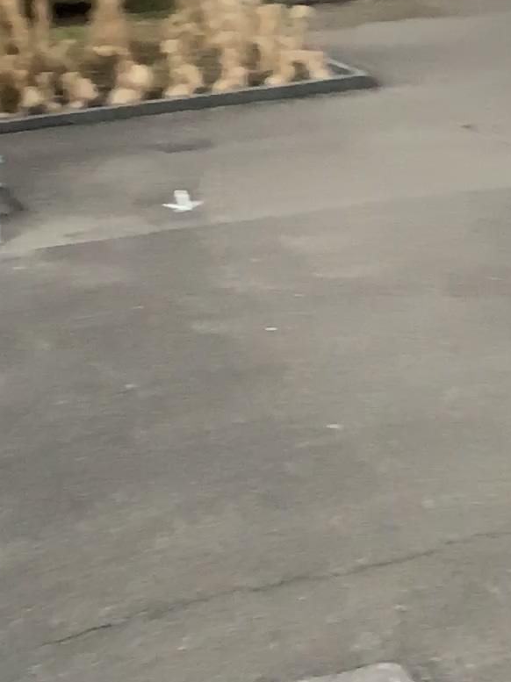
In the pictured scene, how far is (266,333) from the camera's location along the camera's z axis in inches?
174

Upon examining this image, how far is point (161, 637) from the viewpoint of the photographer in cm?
279

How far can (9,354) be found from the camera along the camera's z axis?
4.45 metres

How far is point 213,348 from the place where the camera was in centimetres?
436

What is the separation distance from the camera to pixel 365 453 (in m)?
3.54

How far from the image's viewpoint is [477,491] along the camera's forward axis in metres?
3.26

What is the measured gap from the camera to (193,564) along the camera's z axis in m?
3.05

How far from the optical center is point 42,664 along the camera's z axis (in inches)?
108
